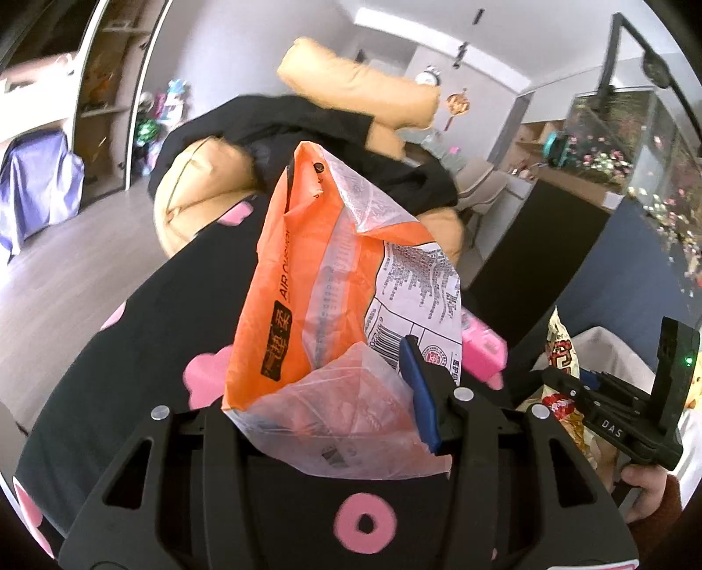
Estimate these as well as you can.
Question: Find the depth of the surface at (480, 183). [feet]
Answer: 6.4

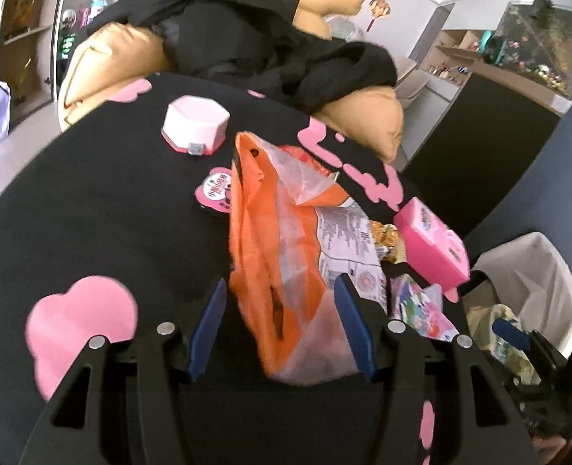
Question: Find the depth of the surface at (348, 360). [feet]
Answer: 0.4

